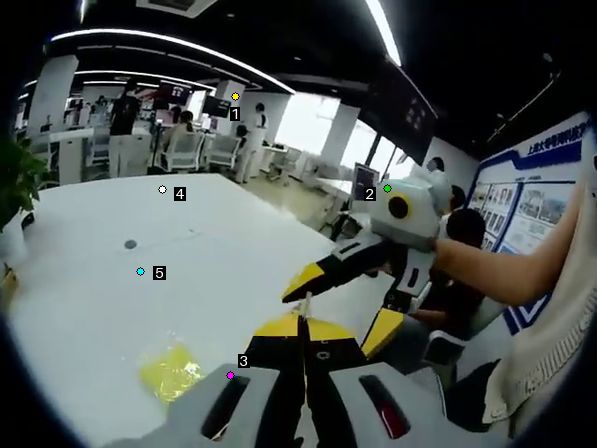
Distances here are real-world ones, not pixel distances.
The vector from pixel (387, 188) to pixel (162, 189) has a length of 90.1 cm.
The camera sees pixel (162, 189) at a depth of 71.9 cm.
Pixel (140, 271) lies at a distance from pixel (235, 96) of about 666.0 cm.
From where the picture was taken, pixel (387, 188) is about 18.2 cm away.
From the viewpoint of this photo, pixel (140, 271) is 33.2 cm away.
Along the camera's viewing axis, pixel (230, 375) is 4.8 cm out.
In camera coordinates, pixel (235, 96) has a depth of 514.4 cm.
